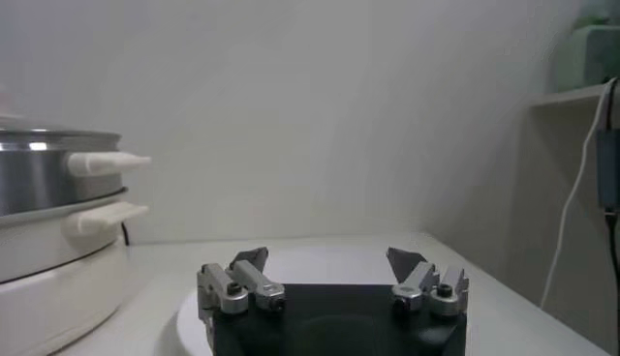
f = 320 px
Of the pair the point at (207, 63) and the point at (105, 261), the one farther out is the point at (207, 63).
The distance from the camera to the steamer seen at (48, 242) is 301 mm.
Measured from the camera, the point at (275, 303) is 143 mm away.
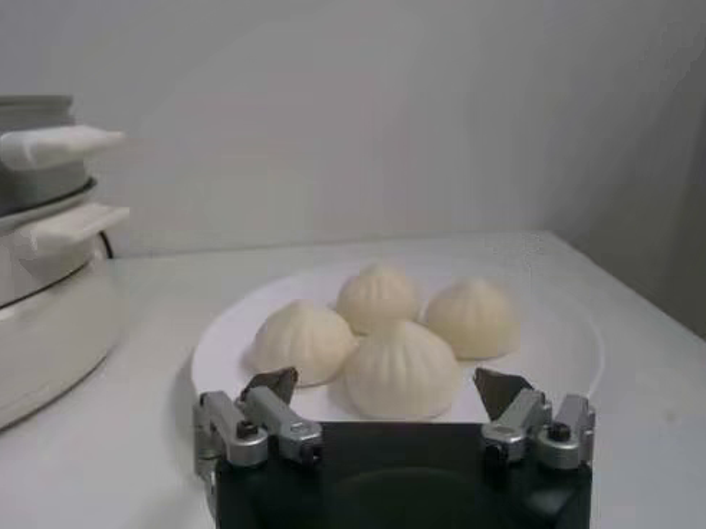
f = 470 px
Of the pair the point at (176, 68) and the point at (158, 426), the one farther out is the point at (176, 68).
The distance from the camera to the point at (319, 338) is 355 mm.
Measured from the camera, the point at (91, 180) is 414 mm away.
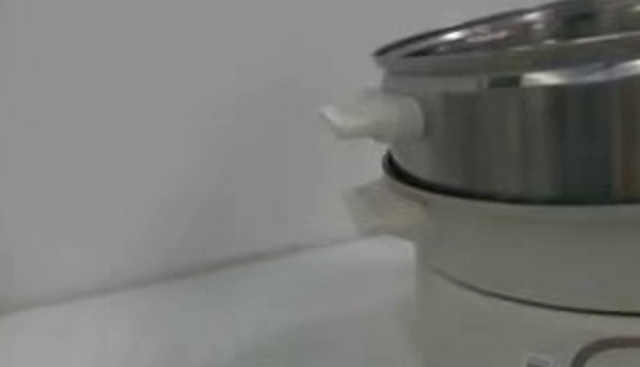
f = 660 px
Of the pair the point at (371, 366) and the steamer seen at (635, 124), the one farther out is the point at (371, 366).
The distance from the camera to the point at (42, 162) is 679 mm.
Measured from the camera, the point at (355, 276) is 650 mm away.
